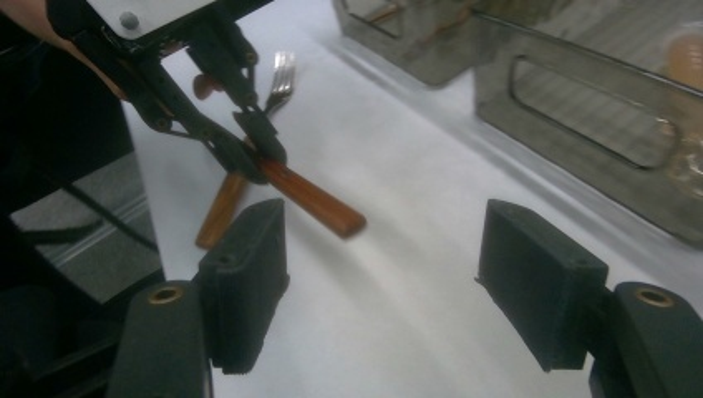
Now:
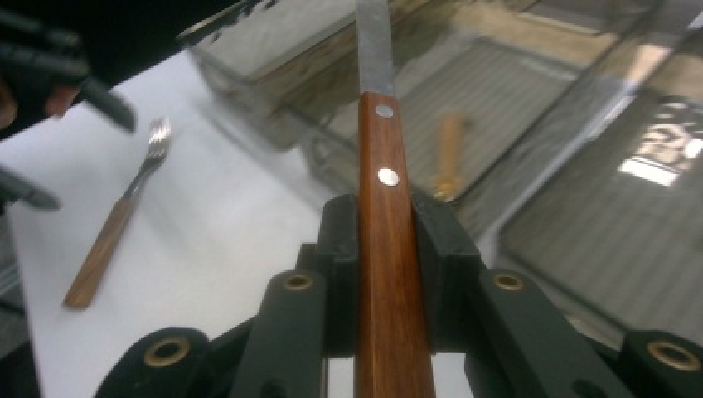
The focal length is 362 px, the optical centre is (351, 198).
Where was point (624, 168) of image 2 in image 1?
out of view
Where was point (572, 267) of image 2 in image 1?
out of view
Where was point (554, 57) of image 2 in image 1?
out of view
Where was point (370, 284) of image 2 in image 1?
moved
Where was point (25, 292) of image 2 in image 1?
[155, 228]
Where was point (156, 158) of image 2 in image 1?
[282, 93]
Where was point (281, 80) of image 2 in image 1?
out of view
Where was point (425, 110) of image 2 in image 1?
[631, 39]
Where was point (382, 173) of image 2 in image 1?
moved
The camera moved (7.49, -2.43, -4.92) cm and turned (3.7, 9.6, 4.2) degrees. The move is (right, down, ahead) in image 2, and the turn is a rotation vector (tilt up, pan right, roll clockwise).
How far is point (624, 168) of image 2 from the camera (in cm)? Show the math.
Same point in image 1: out of view, so can't triangulate
Estimated depth ≈ 25.9 cm
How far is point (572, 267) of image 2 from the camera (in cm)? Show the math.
Same point in image 1: out of view, so can't triangulate
Estimated depth ≈ 22.3 cm
